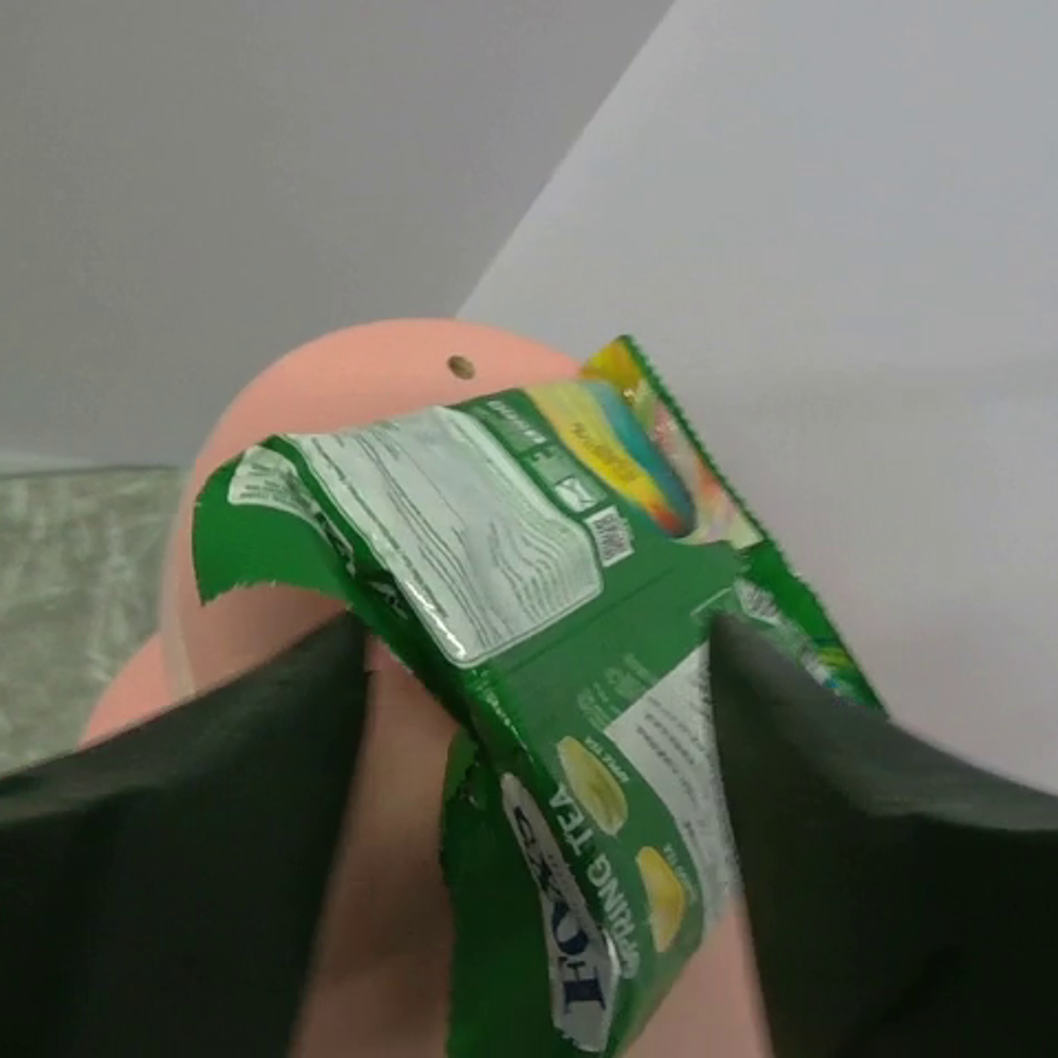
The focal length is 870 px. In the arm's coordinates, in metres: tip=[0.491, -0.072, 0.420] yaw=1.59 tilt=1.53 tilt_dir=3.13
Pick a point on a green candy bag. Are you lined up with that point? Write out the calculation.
Green candy bag: pixel (541, 545)
Spot straight below the gripper: (506, 657)
Offset right in the picture ≈ 0.009 m
Offset up in the picture ≈ 0.030 m
Picture right, in the arm's axes = (cos(yaw), sin(yaw)) = (cos(1.59), sin(1.59)) = (-0.019, 1.000)
Picture up, in the arm's axes = (-sin(yaw), cos(yaw)) = (-1.000, -0.019)
Move = offset right * picture right + offset up * picture up = 0.009 * (-0.019, 1.000) + 0.030 * (-1.000, -0.019) = (-0.030, 0.008) m
Goal = tip + move = (0.491, -0.072) + (-0.030, 0.008) = (0.461, -0.064) m
Length of the move = sqrt((-0.030)^2 + 0.008^2) = 0.031 m
Lined up (within 0.02 m)? 0.031 >= 0.02, so no
